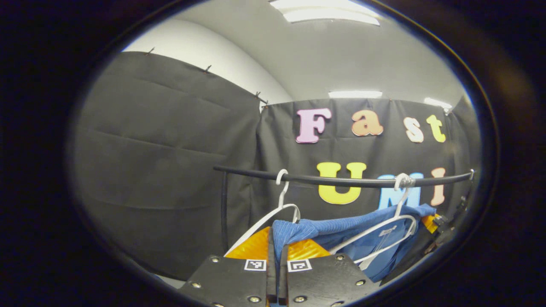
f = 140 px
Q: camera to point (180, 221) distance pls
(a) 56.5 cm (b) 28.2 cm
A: a
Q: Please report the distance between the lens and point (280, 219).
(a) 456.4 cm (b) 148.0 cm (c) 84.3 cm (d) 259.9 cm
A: c
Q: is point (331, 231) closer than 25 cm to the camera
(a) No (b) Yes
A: b
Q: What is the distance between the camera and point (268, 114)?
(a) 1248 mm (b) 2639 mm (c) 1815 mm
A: a
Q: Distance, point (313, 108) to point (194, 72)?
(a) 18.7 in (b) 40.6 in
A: b
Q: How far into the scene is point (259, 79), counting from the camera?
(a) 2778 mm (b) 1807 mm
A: b
